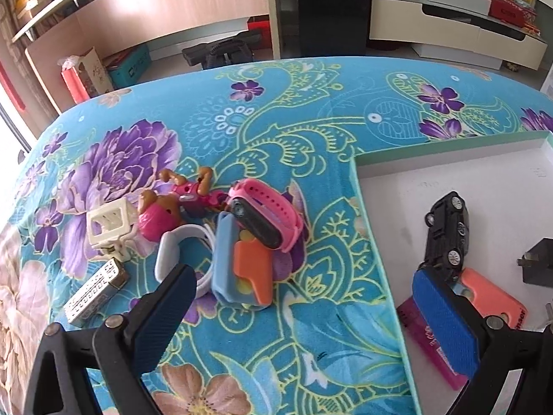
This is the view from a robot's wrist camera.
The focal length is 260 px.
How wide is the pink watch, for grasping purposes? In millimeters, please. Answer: 60mm
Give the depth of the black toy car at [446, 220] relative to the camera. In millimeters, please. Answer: 169mm
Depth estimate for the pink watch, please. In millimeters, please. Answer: 172mm
